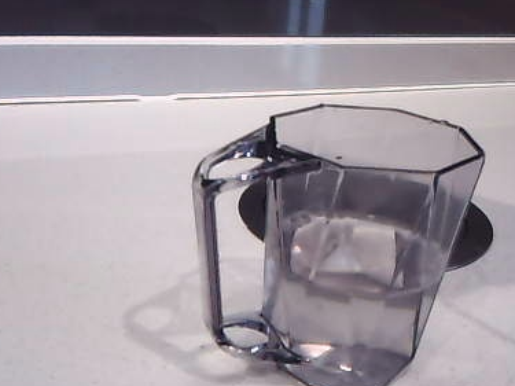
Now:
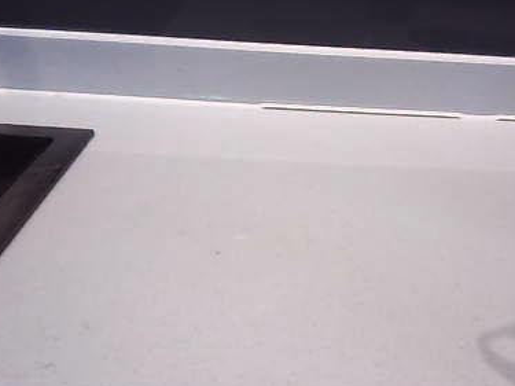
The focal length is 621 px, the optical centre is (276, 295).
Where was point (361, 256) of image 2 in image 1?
[11, 252]
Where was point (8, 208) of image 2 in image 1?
out of view
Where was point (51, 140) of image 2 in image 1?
out of view
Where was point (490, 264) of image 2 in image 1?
[147, 239]
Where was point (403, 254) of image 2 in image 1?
[58, 244]
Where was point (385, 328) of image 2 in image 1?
[25, 323]
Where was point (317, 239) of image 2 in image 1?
out of view
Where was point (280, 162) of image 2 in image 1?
out of view
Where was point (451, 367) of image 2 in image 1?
[90, 348]
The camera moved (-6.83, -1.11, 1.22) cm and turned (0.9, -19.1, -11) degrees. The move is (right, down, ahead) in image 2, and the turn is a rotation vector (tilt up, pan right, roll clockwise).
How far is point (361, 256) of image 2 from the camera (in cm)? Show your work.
In image 1: (11, 252)
Lens distortion: small
With the camera's turn undone = (11, 252) rotated by (-0.9, 19.1, 11) degrees = (242, 238)
Parallax in x = 242 - 361 = -119 px
Pixels from centre = 242 - 276 = -34 px
Depth = (focal length * move right - pixels from centre * move ahead) / parallax = (621 * (-6.83) - (-34) * 1.22) / (-119) = (-4241.43 - (-41.48)) / (-119) = -4199.95 / (-119) = 35.3 cm
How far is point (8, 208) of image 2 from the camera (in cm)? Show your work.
In image 1: out of view, so can't triangulate
Estimated depth ≈ 38.8 cm
